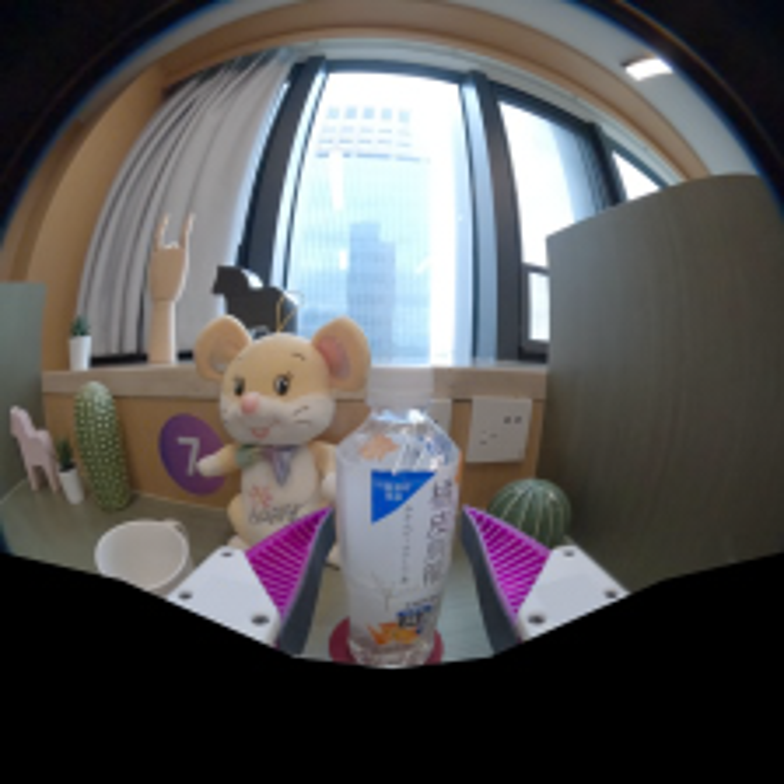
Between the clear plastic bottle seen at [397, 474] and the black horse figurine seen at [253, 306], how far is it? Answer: Around 15 in.
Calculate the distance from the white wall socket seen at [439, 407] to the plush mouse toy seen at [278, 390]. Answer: Around 8 in.
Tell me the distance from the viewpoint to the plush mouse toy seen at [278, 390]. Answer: Around 10 in.
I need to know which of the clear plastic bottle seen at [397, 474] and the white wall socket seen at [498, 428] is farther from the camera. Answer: The white wall socket.
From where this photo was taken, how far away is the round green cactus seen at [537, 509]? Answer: Around 11 in.
